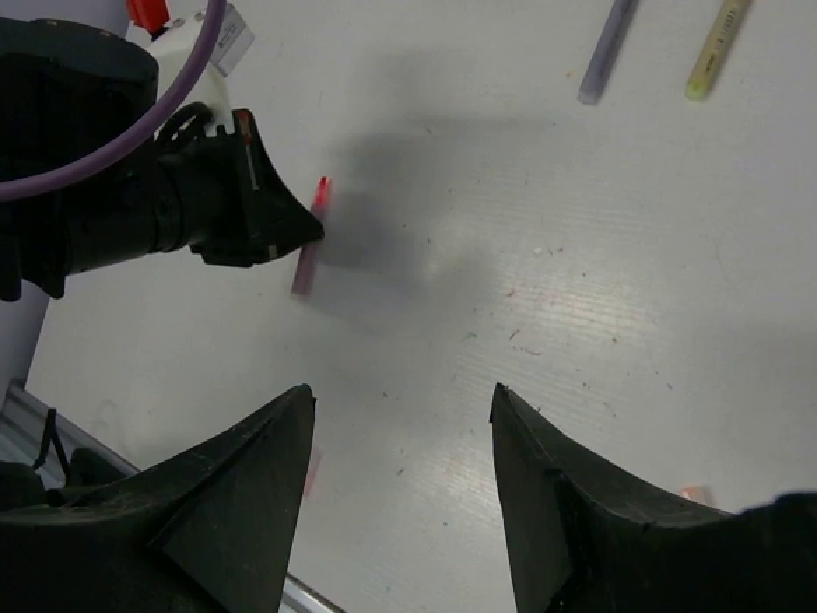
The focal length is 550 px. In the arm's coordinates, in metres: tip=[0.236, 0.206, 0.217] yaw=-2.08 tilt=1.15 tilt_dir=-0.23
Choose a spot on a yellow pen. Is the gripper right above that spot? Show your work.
Yellow pen: pixel (723, 31)
Spot straight below the gripper: (602, 422)
Offset right in the picture: about 0.085 m
Offset up in the picture: about 0.219 m
Picture right, in the arm's axes = (cos(yaw), sin(yaw)) = (cos(-2.08), sin(-2.08)) = (-0.487, -0.873)
Picture up, in the arm's axes = (-sin(yaw), cos(yaw)) = (0.873, -0.487)
Move = offset right * picture right + offset up * picture up = 0.085 * (-0.487, -0.873) + 0.219 * (0.873, -0.487) = (0.150, -0.181) m
Target = tip + move = (0.236, 0.206) + (0.150, -0.181) = (0.386, 0.025) m
Distance to move = sqrt(0.150^2 + (-0.181)^2) = 0.235 m
Lined up (within 0.02 m)? 0.235 >= 0.02, so no
